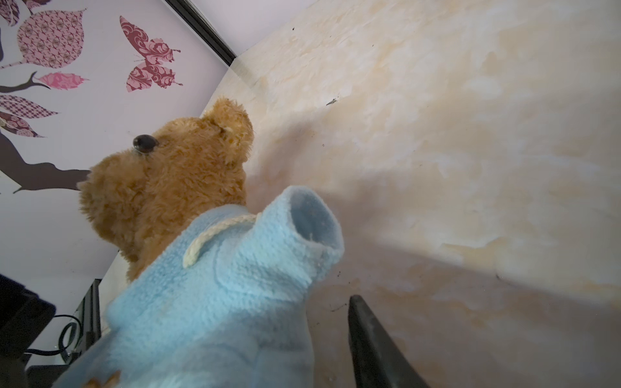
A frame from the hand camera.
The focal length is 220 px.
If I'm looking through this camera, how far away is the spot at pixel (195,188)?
around 158 mm

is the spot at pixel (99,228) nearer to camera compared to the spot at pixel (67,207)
yes

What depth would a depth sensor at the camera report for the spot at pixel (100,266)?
around 578 mm

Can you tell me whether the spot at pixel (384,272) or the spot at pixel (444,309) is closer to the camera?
the spot at pixel (444,309)

